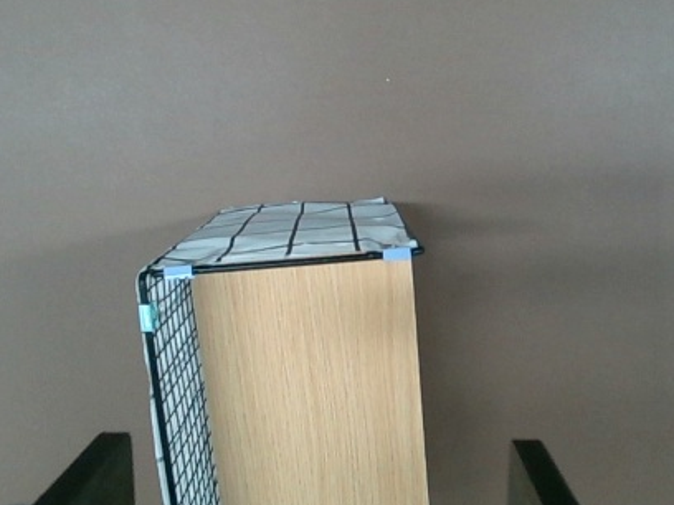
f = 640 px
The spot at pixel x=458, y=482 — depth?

Roughly 23.5 inches from the viewpoint.

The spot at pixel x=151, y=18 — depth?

Roughly 20.8 inches from the viewpoint.

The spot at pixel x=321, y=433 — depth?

Roughly 16.1 inches from the viewpoint.

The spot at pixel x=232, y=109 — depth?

Roughly 21.2 inches from the viewpoint.

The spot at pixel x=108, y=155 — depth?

Roughly 21.5 inches from the viewpoint.

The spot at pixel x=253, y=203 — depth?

Roughly 21.9 inches from the viewpoint.

